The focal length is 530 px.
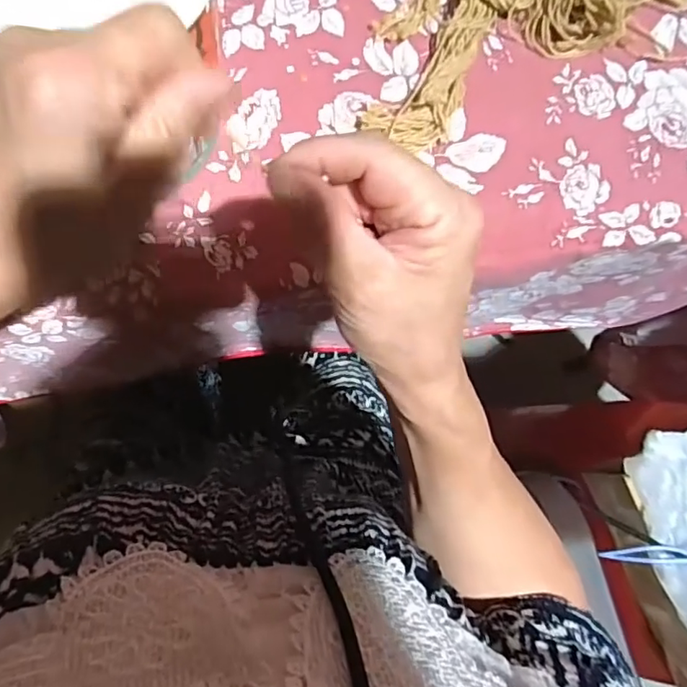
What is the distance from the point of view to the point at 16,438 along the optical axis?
0.697 metres

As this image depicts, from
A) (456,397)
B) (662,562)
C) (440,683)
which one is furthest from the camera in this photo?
(662,562)

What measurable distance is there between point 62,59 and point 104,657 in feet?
0.611

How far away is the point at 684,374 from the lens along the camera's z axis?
88.6 cm

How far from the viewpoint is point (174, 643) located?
179 millimetres

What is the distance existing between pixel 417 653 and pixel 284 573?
2.43 inches

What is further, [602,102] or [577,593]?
[602,102]

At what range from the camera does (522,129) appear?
0.391m

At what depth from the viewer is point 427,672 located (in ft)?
0.687

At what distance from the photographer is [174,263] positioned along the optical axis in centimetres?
34.2

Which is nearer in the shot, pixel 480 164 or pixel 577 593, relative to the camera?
pixel 577 593

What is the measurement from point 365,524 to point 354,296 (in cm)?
13.0

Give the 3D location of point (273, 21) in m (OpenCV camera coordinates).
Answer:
(-0.056, -0.248, 0.395)

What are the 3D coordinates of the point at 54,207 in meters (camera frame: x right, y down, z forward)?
(-0.086, -0.040, 0.145)

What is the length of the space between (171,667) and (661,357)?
36.38 inches

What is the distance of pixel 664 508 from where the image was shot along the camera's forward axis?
540mm

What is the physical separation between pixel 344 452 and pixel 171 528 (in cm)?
30.6

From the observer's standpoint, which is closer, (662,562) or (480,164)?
(480,164)

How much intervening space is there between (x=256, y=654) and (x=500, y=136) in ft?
1.162

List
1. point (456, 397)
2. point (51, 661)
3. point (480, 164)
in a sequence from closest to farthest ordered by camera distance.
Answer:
point (51, 661) → point (456, 397) → point (480, 164)

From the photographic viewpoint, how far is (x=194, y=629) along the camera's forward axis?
0.604 ft

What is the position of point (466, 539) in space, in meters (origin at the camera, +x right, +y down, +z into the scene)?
(0.063, 0.104, 0.302)

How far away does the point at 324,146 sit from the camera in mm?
198
